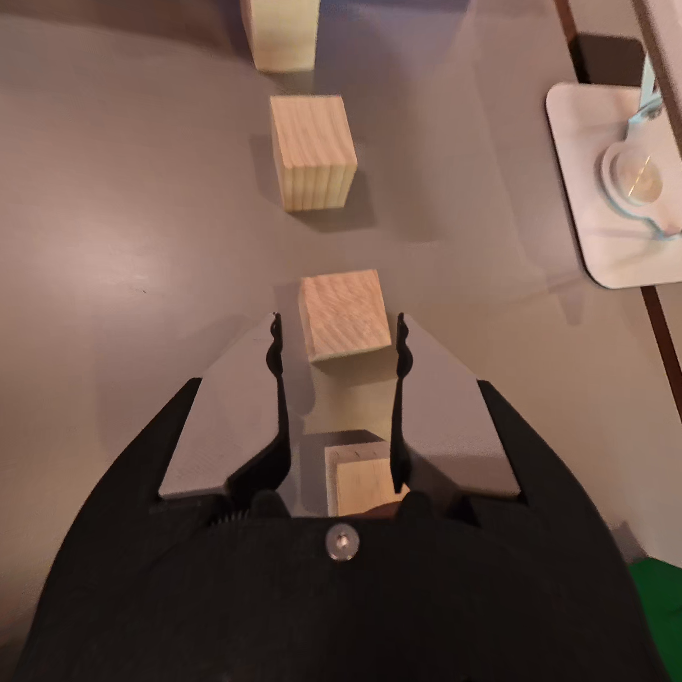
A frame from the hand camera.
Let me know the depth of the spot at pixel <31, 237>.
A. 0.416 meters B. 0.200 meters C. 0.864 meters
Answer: B. 0.200 meters
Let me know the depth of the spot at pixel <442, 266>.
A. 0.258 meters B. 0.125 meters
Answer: A. 0.258 meters
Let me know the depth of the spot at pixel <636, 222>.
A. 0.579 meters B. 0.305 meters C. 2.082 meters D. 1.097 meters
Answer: B. 0.305 meters
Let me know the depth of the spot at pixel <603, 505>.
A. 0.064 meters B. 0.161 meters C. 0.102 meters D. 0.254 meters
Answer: D. 0.254 meters
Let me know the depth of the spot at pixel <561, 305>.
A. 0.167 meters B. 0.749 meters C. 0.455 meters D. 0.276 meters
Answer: D. 0.276 meters
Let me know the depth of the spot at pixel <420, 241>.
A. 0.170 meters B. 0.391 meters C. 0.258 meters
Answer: C. 0.258 meters
